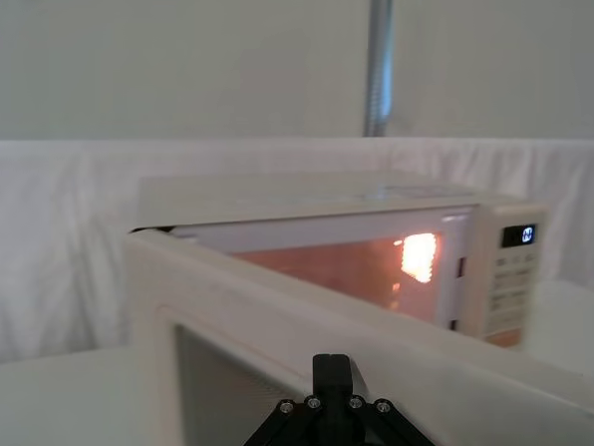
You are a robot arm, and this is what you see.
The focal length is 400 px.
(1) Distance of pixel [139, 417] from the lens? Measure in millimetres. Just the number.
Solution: 465
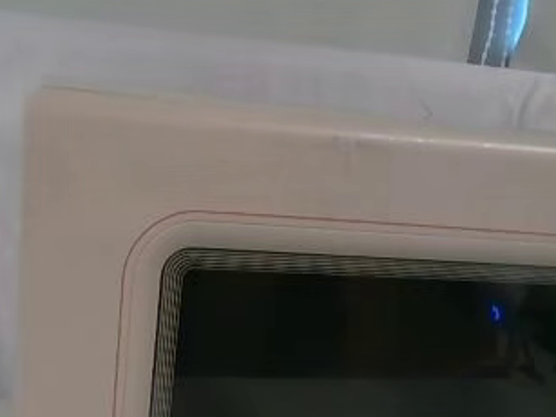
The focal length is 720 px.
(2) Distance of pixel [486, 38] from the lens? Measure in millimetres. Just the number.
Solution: 966
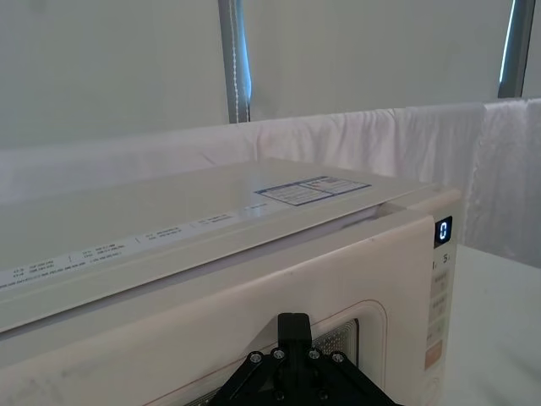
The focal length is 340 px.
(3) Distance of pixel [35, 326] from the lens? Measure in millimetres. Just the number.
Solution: 153
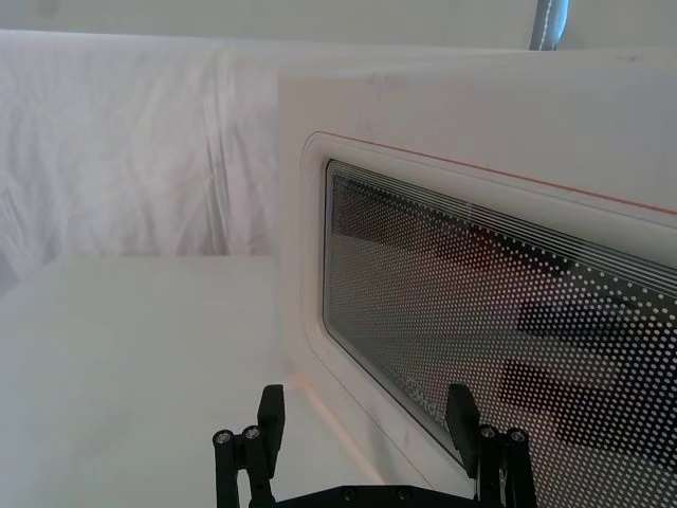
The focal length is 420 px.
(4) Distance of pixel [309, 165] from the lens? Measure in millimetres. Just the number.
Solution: 290
